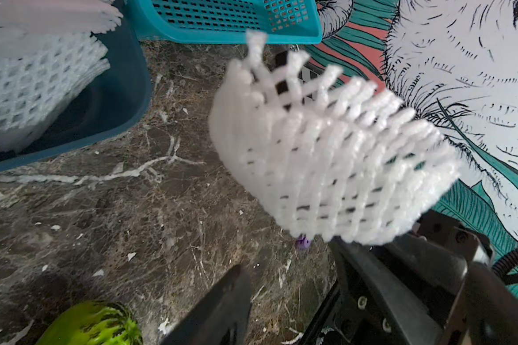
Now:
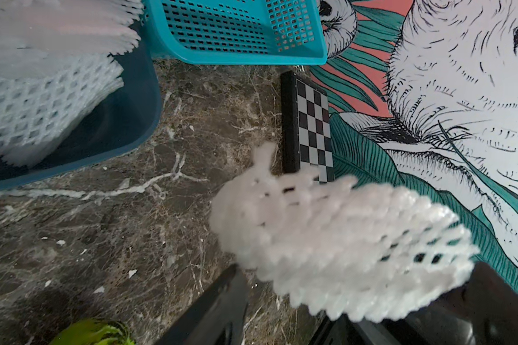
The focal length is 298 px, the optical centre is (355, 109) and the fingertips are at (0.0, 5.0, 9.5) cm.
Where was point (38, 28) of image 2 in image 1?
[9, 4]
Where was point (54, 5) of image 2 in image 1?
out of view
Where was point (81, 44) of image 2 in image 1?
[58, 22]
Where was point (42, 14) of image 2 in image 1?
out of view
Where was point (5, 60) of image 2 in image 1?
out of view
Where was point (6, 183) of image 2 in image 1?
out of view
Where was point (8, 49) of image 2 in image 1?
out of view
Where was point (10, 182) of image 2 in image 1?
out of view
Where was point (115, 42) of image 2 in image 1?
[95, 19]
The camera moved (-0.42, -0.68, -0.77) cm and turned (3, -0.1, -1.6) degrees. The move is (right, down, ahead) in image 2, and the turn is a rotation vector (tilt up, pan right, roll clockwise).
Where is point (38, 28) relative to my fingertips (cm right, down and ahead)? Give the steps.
Match in image 1: (9, 4)
Lens distortion: small, but non-square pixels can throw off triangulation
Depth by eye ≈ 19.6 cm
Right of the camera ≈ -20.9 cm
Down from the camera ≈ -5.0 cm
Offset = (right, down, depth) - fingertips = (-20.9, -5.0, 19.6) - (0.0, 5.0, 9.5) = (-20.9, -10.0, 10.1) cm
Between the fingers? no
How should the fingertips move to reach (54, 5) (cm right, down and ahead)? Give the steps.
Match in image 1: out of view, so can't triangulate
Depth by eye ≈ 20.4 cm
Right of the camera ≈ -20.7 cm
Down from the camera ≈ -6.7 cm
Offset = (right, down, depth) - fingertips = (-20.7, -6.7, 20.4) - (0.0, 5.0, 9.5) = (-20.7, -11.7, 10.9) cm
Between the fingers? no
